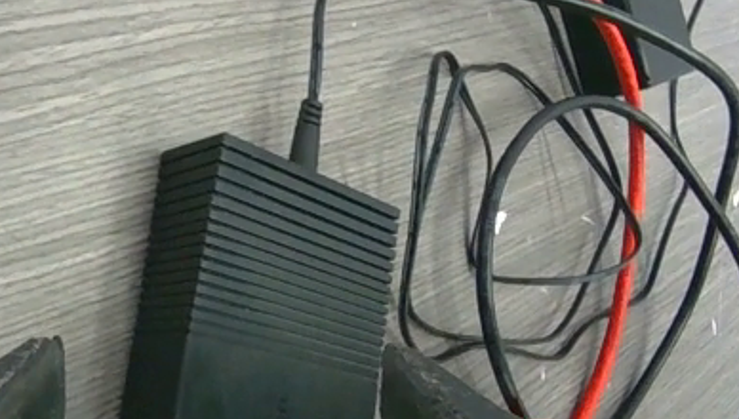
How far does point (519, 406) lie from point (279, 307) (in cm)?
11.7

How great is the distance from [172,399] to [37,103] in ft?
0.258

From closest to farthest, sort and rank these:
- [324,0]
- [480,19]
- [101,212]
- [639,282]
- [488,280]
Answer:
[101,212] < [324,0] < [488,280] < [480,19] < [639,282]

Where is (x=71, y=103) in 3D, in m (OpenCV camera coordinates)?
(-0.074, -0.027, 0.199)

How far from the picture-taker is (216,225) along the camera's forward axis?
19.4 centimetres

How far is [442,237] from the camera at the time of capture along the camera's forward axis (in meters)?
0.298

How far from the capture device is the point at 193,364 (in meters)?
0.183

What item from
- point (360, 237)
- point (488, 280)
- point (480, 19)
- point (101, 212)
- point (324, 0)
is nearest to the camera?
point (101, 212)

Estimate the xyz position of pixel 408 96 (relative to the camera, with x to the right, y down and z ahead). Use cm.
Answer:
(1.2, -3.9, 29.7)

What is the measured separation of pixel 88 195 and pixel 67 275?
21mm

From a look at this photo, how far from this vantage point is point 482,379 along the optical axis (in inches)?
11.92

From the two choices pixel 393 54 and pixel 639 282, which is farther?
pixel 639 282

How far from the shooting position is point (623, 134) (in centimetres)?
40.7

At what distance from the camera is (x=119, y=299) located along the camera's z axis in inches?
7.85

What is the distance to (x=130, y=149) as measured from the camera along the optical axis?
20.9 centimetres

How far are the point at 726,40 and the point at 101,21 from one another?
411 mm

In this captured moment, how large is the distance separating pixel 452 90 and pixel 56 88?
0.155 m

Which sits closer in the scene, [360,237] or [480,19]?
[360,237]

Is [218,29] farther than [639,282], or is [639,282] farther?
[639,282]

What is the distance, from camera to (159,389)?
18.5 centimetres

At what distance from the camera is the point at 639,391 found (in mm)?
379

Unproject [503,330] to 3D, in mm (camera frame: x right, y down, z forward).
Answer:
(48, 45, 316)

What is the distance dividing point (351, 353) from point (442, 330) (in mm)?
77
